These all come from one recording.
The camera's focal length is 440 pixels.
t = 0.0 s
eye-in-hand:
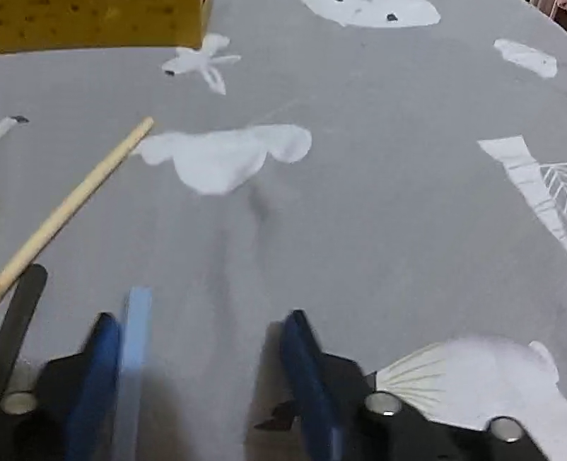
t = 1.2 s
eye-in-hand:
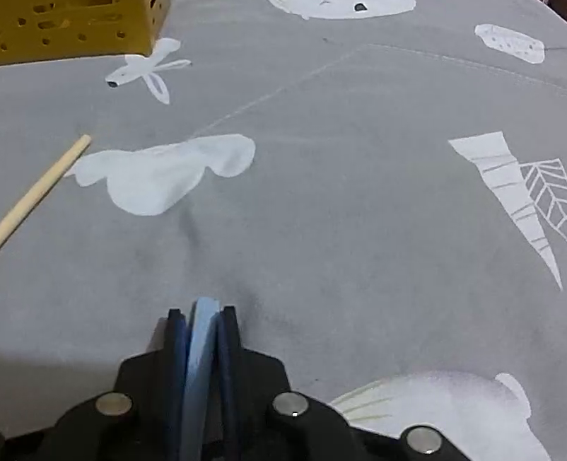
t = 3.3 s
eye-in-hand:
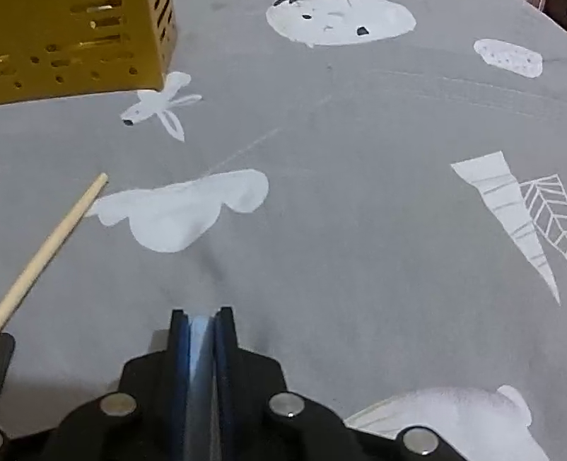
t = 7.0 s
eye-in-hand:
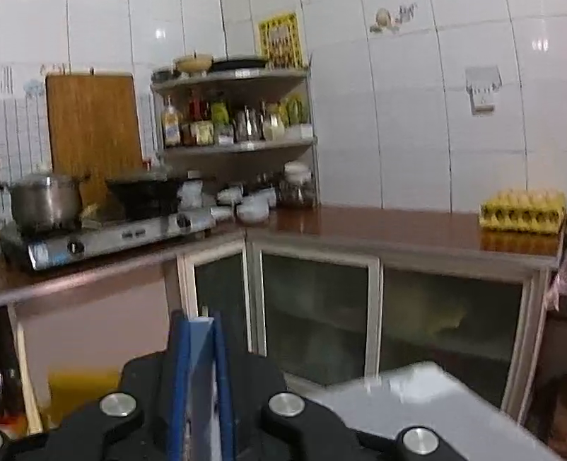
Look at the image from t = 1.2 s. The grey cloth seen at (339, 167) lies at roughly 17.0 cm from the camera.
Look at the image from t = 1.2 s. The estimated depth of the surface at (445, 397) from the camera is 11.8 cm.
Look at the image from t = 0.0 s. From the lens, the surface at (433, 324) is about 13.9 cm away.
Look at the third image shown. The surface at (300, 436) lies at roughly 6.9 cm from the camera.
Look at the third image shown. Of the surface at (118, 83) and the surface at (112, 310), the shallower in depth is the surface at (112, 310).
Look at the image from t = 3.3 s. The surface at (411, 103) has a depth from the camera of 22.5 cm.
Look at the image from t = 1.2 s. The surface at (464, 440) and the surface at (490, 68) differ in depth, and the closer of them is the surface at (464, 440).
